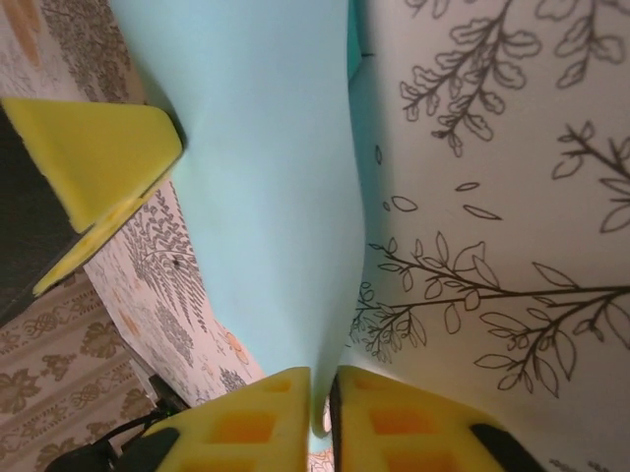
Operator: Point x=520, y=431 — depth in inches? Digits only.
Robot: 2.8
Operator: Point x=217, y=412 — depth in inches? Digits only.
Robot: 2.7
Operator: Point x=104, y=281 — depth in inches? Digits only.
Robot: 17.3
Operator: Point x=169, y=138 — depth in inches? Digits only.
Robot: 4.5
Operator: Point x=445, y=234 — depth in inches? Digits only.
Robot: 2.5
Operator: Point x=593, y=378 — depth in inches? Digits only.
Robot: 2.2
Operator: If you stretched a string from point x=593, y=378 straight to point x=104, y=281, how long would it be in inches? Digits only.
Robot: 18.9
